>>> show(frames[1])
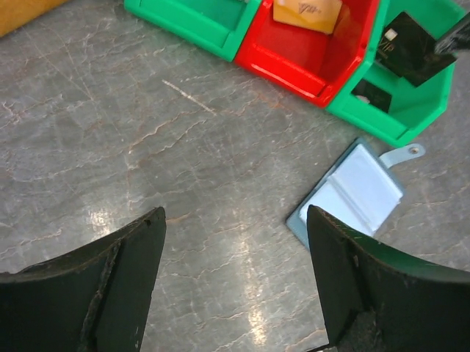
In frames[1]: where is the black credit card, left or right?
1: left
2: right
2

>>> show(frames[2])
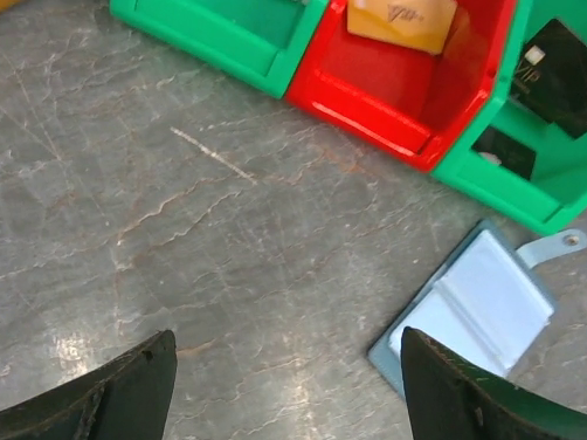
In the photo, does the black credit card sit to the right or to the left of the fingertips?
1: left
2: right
2

